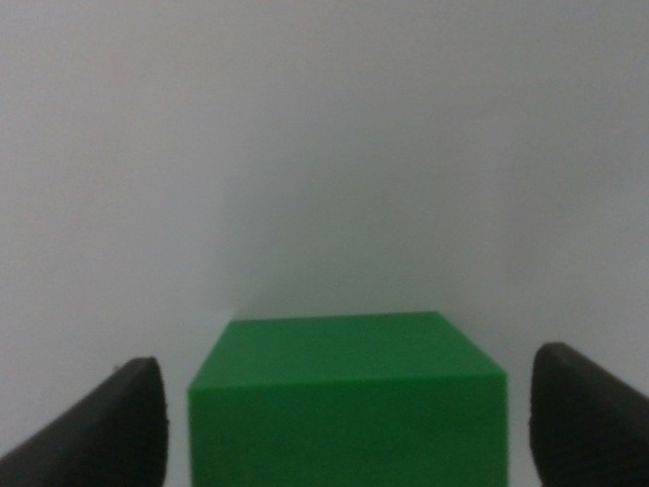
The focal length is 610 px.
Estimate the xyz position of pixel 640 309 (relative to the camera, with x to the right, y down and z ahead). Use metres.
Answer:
(0.081, 0.017, 0.156)

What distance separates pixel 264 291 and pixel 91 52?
2.88 inches

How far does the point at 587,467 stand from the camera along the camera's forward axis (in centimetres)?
9.8

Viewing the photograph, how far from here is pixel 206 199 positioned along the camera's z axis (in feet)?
0.509

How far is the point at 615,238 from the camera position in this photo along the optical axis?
6.11 inches

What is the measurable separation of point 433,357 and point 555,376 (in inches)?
0.96

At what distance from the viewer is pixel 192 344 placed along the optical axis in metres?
0.156

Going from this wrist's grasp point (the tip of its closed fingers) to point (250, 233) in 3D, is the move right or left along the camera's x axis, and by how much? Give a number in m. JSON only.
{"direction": "left", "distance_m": 0.026}

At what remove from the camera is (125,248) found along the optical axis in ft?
0.511

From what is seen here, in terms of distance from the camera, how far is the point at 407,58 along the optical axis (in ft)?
0.504

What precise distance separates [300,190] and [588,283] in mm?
77

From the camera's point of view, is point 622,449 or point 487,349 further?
point 487,349

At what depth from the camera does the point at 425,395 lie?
0.349 feet

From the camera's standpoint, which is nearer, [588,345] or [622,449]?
[622,449]

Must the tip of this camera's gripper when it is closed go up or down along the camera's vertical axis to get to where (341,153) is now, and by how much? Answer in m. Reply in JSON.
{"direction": "up", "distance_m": 0.052}

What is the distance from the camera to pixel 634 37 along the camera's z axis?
0.153 metres

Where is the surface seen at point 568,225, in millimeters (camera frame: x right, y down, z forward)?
(62, -5, 155)

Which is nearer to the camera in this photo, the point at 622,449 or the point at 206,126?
the point at 622,449

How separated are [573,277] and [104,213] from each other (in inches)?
4.73

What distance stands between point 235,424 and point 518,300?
84 millimetres

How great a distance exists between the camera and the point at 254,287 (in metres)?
0.156

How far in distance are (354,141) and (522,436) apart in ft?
0.287

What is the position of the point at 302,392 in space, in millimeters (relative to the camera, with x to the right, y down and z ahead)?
(-4, 26, 105)

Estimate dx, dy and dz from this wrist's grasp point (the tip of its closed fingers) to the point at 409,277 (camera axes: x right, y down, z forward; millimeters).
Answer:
(15, -20, 37)

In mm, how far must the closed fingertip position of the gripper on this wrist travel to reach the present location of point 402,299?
42
